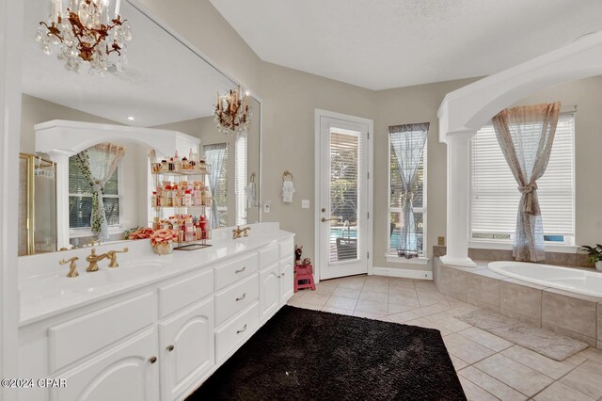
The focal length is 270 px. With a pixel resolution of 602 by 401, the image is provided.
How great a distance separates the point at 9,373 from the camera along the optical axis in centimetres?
61

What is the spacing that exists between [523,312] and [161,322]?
3.00 metres

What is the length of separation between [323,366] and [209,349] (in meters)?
0.78

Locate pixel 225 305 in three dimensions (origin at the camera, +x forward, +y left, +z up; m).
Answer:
(1.71, 0.48, -0.67)

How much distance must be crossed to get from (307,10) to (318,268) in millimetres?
2891

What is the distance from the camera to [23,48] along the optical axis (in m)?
1.13

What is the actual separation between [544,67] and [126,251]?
11.7ft

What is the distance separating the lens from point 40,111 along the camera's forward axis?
3.99ft

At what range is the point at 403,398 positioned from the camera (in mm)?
1541

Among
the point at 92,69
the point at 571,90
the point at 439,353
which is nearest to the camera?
the point at 92,69

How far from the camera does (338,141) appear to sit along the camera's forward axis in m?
3.76

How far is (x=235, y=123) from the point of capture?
264 centimetres

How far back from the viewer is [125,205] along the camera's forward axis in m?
1.63

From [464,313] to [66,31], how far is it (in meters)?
3.63

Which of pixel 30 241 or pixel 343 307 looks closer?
pixel 30 241

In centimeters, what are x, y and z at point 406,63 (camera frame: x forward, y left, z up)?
(328, -129, 167)

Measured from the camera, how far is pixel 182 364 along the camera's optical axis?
1.38 m

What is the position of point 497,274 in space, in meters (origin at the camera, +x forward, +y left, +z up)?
(2.84, -2.08, -0.78)

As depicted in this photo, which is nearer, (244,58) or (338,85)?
(244,58)

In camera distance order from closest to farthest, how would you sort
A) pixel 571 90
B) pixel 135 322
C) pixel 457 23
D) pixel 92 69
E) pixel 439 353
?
pixel 135 322
pixel 92 69
pixel 439 353
pixel 457 23
pixel 571 90

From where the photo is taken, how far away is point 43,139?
4.03ft

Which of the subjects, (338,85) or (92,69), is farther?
(338,85)

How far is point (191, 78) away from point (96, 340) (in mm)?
1843
